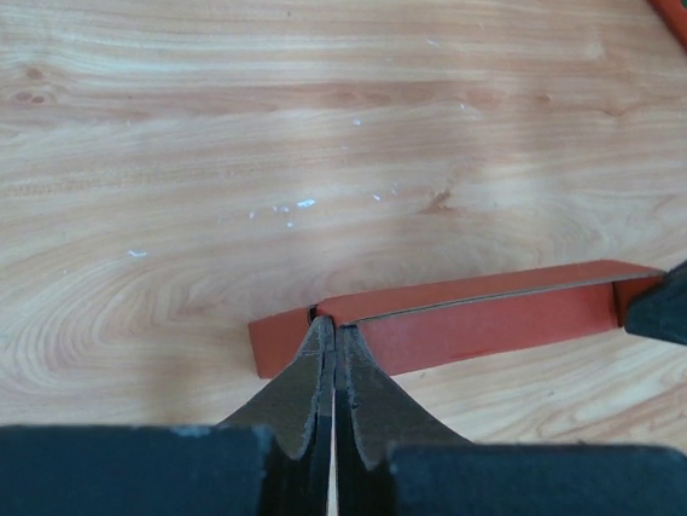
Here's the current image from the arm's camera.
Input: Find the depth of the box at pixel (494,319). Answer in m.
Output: around 0.167m
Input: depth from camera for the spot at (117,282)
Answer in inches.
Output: around 8.3in
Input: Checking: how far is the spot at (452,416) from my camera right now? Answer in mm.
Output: around 255mm
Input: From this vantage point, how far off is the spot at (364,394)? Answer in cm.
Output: around 9.2cm
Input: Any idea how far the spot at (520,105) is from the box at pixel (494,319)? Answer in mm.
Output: around 195mm
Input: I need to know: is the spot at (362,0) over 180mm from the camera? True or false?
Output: true
